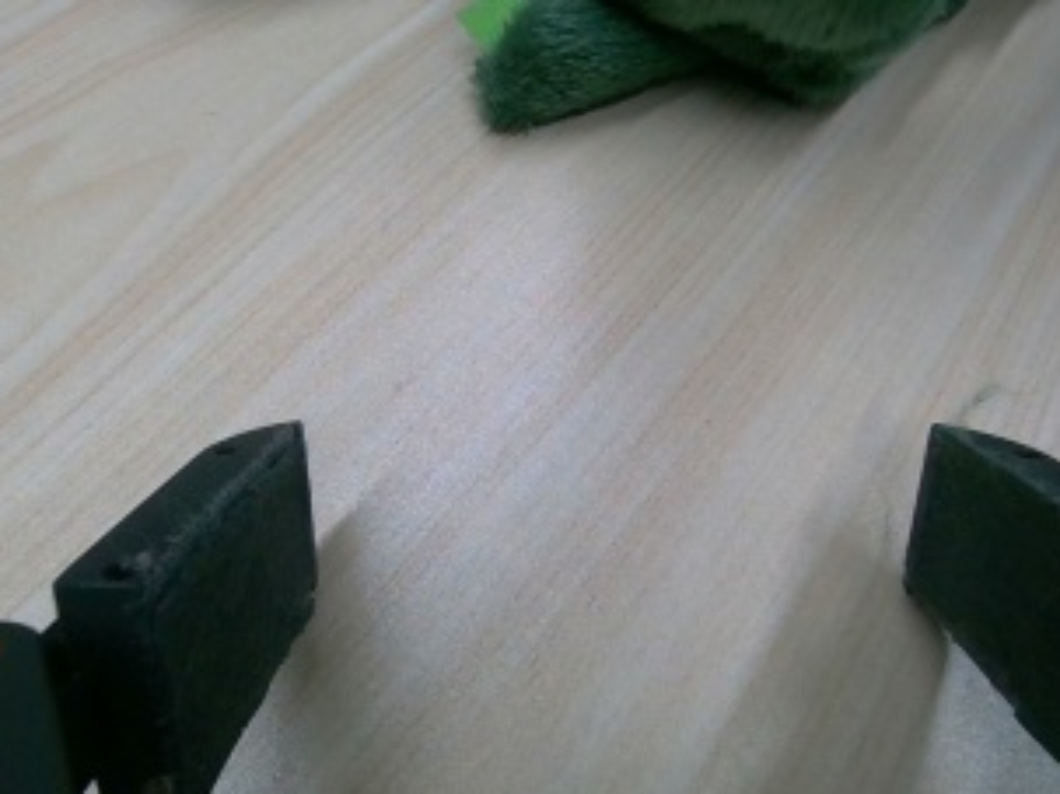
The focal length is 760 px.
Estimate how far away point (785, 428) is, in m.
0.114
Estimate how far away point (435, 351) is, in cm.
12.0
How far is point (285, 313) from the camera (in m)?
0.124
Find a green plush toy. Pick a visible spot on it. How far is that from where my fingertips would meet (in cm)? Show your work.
Where the fingertips would meet: pixel (610, 470), depth ≈ 11.4 cm
Green plush toy: pixel (578, 54), depth ≈ 13.6 cm
Ahead = object depth - fingertip depth = 13.6 - 11.4 = 2.2 cm
Right of the fingertips ≈ -0.4 cm
Down from the fingertips ≈ -7.3 cm
Total distance = √(ahead² + right² + down²) = √(2.2² + (-0.4)² + (-7.3)²) = 7.6 cm
